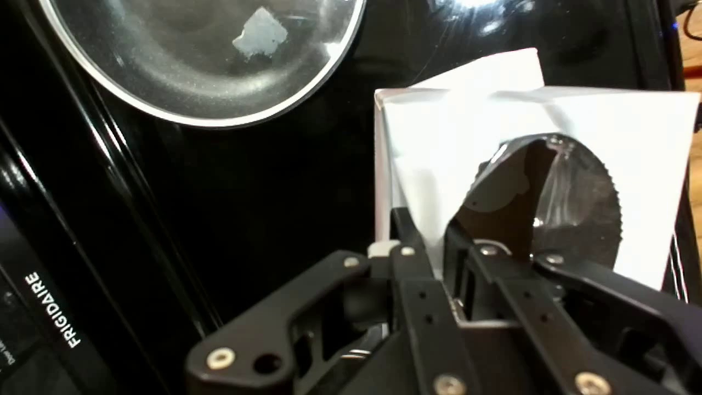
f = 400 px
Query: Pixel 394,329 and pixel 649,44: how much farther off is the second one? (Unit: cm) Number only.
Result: 28.4
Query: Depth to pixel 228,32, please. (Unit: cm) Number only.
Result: 38.9
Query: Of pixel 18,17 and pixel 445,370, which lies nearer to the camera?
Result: pixel 445,370
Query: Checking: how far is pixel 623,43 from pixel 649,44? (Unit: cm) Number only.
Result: 2.5
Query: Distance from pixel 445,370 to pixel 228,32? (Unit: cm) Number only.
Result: 39.5
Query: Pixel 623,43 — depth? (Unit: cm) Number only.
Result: 39.7
